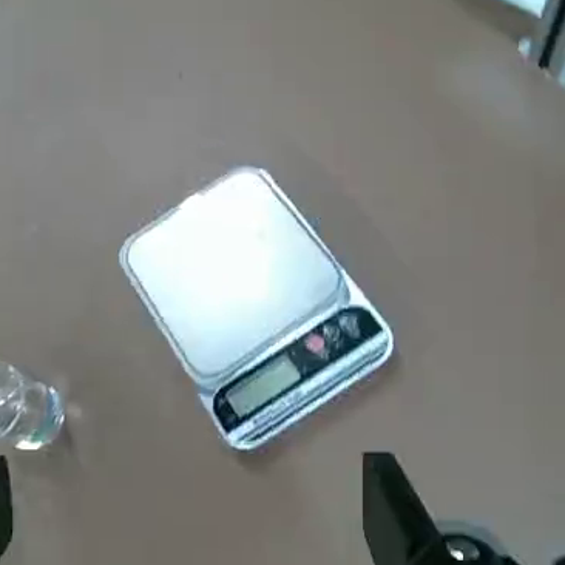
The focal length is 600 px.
**Forward gap along the approach axis between gripper tips and the balance, in millimeters?**
about 284mm

**right shift needed to reach the balance? (Y/N)**
Y

